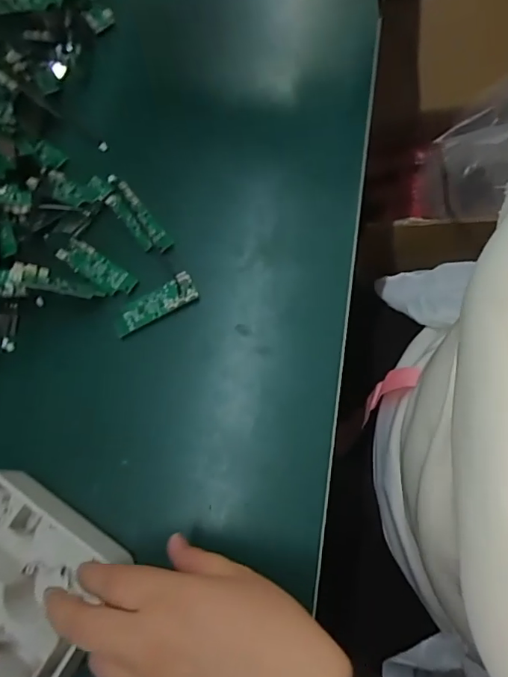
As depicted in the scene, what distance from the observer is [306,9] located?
1.521 feet

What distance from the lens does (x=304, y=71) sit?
0.52m

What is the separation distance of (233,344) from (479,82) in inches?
27.23

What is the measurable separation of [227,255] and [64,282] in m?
0.13

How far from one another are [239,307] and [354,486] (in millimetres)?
233

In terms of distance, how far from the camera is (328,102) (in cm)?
54.9

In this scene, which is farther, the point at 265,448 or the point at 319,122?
the point at 319,122

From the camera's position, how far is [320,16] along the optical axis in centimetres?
47.1

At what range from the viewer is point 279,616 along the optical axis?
0.25 meters

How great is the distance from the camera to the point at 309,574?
1.072 ft

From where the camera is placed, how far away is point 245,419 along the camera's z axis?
0.36m

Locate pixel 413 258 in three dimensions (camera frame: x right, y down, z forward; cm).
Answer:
(19.7, -9.9, 60.4)

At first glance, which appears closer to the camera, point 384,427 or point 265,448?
point 265,448

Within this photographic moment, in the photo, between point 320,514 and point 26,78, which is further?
point 26,78

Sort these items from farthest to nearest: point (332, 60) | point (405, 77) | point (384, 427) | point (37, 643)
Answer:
point (405, 77), point (332, 60), point (384, 427), point (37, 643)

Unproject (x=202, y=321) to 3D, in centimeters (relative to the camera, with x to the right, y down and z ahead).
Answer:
(-4.1, -1.3, 38.8)

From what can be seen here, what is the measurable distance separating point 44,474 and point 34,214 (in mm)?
215

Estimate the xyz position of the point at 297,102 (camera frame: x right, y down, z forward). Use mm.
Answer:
(49, -264, 548)

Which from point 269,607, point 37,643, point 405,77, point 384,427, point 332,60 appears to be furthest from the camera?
point 405,77

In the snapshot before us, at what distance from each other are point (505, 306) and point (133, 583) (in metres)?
0.24

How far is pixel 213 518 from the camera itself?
1.142ft

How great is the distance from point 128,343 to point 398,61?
2.175 feet

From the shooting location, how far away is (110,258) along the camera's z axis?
1.316 feet
